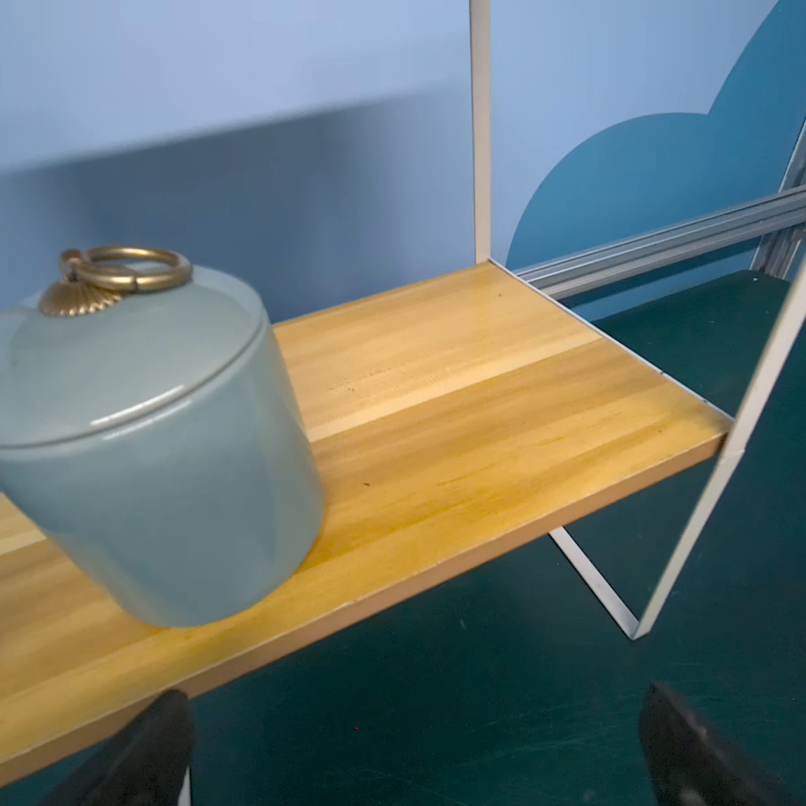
The grey-blue tea canister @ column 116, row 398, left or right of the fingertips, and how much, in metres? Roughly is fine. Leave out the unit. Positive means right.
-0.06

